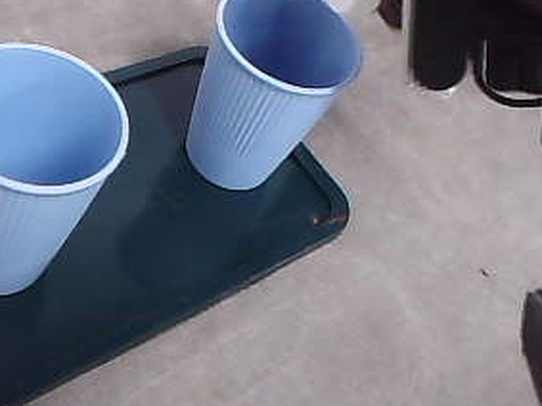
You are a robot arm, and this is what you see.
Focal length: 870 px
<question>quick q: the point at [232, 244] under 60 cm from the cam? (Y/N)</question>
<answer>Y</answer>
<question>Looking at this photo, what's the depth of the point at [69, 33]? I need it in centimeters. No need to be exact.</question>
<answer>approximately 56 cm</answer>
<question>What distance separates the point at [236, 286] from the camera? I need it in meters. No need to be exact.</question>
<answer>approximately 0.49 m</answer>
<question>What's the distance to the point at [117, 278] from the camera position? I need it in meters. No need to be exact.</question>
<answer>approximately 0.47 m</answer>
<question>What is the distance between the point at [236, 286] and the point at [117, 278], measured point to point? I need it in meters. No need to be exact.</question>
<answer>approximately 0.07 m</answer>
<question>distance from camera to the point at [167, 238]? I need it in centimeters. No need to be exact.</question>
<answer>approximately 49 cm</answer>
